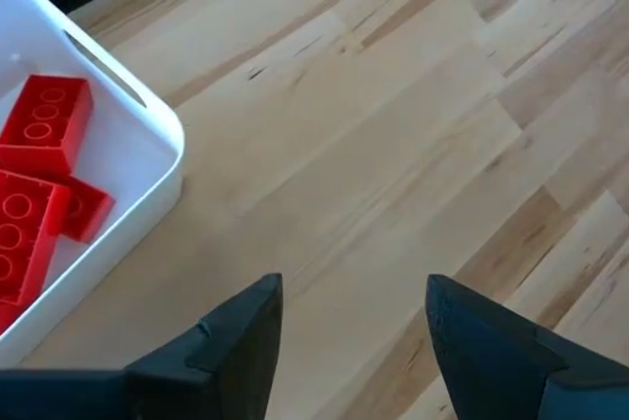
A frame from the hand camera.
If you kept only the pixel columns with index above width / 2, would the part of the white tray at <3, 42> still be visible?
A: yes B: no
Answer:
B
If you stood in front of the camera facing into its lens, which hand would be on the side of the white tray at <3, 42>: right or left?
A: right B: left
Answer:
A
